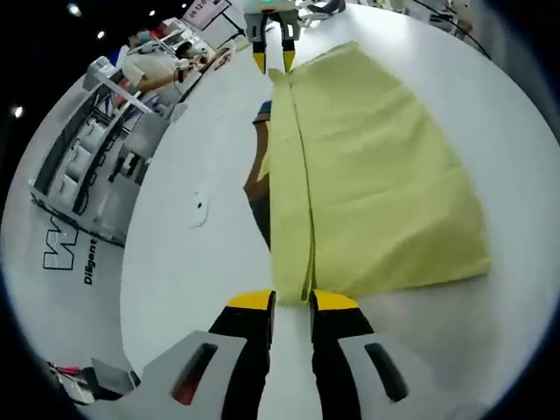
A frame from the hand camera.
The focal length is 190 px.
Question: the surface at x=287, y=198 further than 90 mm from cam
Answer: Yes.

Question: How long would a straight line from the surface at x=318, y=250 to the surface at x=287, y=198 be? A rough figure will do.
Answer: It's about 60 mm.

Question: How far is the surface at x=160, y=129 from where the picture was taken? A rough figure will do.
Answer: 1650 mm, roughly.

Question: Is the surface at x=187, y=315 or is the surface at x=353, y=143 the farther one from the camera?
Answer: The surface at x=187, y=315, it's more distant.

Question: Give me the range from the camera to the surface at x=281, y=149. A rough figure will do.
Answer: Roughly 210 mm from the viewpoint.

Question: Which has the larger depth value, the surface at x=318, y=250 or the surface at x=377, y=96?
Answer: The more distant is the surface at x=377, y=96.

